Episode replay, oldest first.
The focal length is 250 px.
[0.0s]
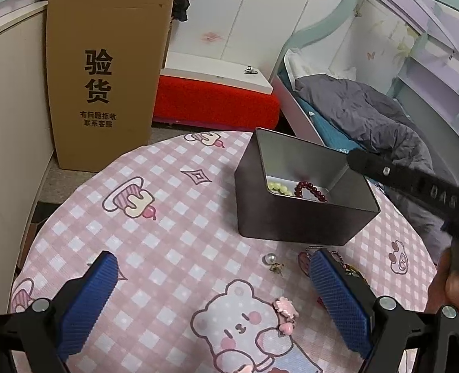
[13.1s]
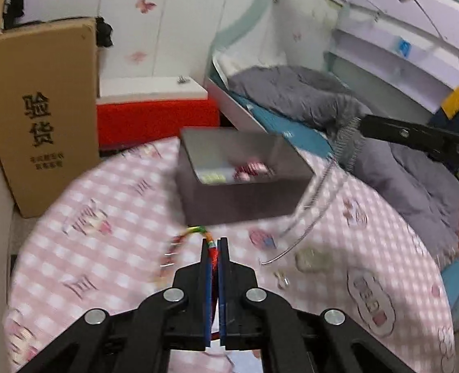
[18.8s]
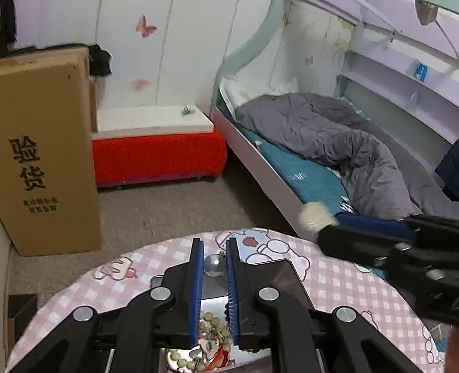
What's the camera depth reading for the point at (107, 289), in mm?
It's about 240mm away.
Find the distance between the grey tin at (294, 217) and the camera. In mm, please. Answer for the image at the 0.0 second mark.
Estimated at 224mm.
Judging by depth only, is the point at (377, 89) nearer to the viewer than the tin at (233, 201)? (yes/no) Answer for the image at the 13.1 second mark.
no
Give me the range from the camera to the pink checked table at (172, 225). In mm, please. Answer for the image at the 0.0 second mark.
229mm from the camera.
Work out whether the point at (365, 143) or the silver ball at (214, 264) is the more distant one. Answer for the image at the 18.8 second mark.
The point at (365, 143) sits farther back.
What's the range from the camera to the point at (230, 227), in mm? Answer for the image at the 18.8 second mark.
Looks like 1322mm.
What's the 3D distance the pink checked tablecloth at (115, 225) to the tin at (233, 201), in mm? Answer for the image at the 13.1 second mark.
Best guess: 126mm.
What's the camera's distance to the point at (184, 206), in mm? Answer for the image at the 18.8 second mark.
I'd estimate 1379mm.
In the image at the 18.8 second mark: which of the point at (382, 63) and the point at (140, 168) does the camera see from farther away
The point at (382, 63) is further away.
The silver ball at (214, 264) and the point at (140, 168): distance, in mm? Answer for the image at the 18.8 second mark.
I get 1245mm.
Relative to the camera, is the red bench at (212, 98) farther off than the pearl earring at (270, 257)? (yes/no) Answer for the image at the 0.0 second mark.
yes
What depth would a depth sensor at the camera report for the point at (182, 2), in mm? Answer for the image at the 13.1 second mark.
It's about 1213mm away.
